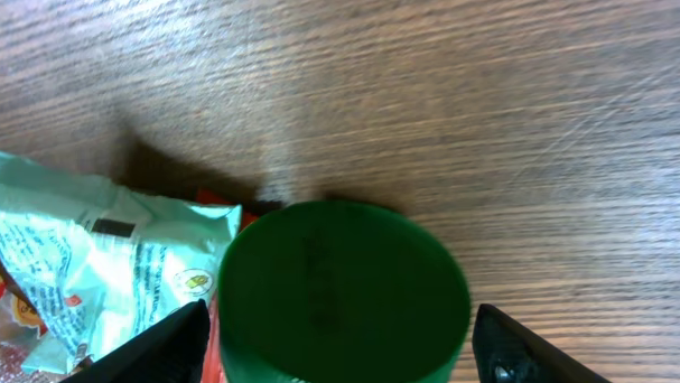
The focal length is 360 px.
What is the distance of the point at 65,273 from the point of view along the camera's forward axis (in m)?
0.11

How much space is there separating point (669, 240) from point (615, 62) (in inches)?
2.43

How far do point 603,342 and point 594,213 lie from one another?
61mm

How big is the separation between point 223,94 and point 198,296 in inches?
2.64

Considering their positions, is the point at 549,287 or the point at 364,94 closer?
the point at 364,94

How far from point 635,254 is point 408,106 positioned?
89 millimetres

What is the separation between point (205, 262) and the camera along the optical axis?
0.384ft

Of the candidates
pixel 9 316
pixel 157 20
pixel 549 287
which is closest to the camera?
pixel 157 20

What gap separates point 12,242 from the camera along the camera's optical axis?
0.354ft

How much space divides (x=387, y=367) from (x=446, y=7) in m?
0.09

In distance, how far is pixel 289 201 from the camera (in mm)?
130

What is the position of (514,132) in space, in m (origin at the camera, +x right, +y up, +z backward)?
(0.050, 0.017, -0.103)

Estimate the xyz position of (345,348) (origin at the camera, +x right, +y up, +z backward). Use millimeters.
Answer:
(1, -34, -78)

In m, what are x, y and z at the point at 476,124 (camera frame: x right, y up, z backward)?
(0.039, 0.019, -0.104)

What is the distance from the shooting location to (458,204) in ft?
0.39

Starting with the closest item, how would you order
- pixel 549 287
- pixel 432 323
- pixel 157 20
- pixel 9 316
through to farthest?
pixel 432 323, pixel 157 20, pixel 549 287, pixel 9 316

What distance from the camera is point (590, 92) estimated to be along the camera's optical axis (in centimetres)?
9.4

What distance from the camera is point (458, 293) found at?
92mm

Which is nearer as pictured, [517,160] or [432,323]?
[432,323]

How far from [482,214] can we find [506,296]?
0.04 metres

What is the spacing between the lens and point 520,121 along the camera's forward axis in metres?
0.10

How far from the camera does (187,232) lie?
114 mm

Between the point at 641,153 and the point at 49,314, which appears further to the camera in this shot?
the point at 49,314
